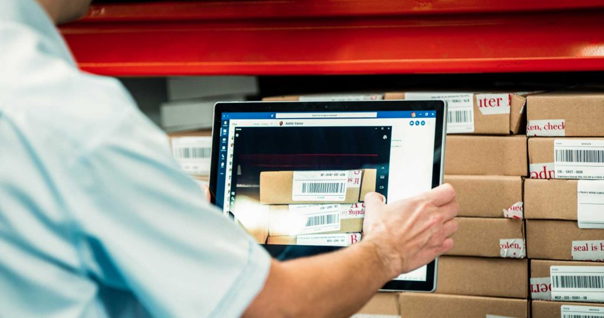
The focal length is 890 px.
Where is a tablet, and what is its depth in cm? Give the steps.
Location: (324, 169)
Endpoints: (211, 174), (442, 164)
Size in pixels = sqrt((442 - 211)**2 + (174 - 164)**2) = 231 px
Real size ~ 28.0 cm
Depth = focal length * real size / size in pixels = 890 * 28.0 / 231 = 107.9 cm
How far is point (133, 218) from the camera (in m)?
0.764
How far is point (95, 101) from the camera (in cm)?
75.8
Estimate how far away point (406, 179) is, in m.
1.056
